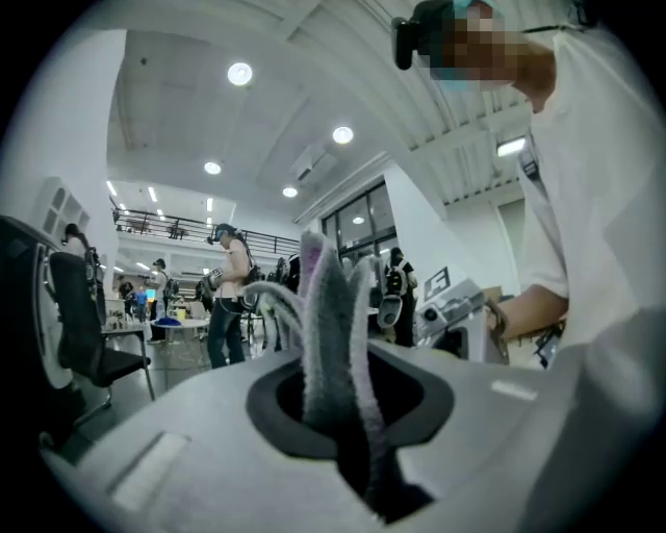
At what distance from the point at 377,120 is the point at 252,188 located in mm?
6263

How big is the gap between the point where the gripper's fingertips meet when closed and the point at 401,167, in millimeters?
2286

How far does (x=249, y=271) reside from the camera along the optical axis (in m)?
1.168

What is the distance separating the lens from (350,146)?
4361mm

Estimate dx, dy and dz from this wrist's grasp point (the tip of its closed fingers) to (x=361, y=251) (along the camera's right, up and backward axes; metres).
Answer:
(0.705, 0.483, -5.322)

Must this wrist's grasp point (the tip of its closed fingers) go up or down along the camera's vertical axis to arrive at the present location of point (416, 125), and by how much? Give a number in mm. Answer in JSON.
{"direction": "up", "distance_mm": 1693}

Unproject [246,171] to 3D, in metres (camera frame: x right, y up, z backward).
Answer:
(-3.562, 3.472, -4.875)

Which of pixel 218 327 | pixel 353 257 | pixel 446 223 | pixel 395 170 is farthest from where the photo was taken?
pixel 353 257

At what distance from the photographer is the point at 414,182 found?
6.840 feet

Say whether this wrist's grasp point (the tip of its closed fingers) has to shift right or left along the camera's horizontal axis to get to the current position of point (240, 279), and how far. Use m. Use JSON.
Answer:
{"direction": "left", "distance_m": 0.804}

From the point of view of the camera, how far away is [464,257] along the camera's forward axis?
2.869 meters

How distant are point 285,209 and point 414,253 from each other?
6017 millimetres

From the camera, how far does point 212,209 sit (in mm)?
5544

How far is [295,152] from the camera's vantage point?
4.562m

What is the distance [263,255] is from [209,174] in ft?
12.501

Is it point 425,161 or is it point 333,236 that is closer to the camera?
point 425,161

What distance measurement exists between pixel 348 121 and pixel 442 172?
10.487 ft

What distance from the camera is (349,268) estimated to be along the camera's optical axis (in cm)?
589.4

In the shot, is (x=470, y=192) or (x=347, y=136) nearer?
(x=470, y=192)

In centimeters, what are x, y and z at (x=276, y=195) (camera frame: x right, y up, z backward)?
(-287.6, 304.4, -636.5)

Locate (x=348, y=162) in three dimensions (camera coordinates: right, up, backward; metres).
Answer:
(0.245, 3.604, -5.056)

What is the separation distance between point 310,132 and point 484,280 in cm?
594.7

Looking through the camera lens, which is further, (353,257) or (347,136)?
(353,257)

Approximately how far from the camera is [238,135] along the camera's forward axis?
352.6cm

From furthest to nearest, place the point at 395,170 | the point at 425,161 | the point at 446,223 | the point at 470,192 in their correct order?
the point at 395,170 → the point at 446,223 → the point at 470,192 → the point at 425,161

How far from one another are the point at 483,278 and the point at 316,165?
18.847 ft

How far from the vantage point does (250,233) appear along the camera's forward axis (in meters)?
5.638
